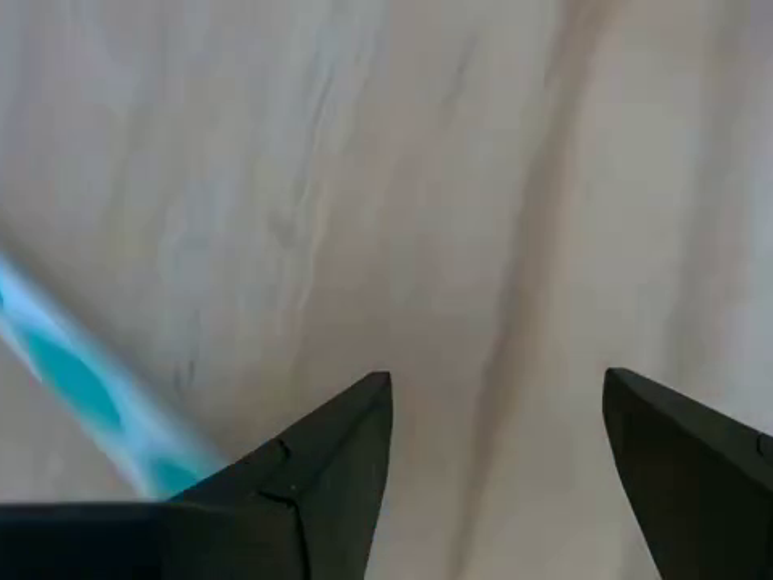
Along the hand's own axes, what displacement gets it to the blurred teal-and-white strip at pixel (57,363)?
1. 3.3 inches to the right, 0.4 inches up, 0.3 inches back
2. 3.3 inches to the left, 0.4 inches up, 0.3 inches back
2
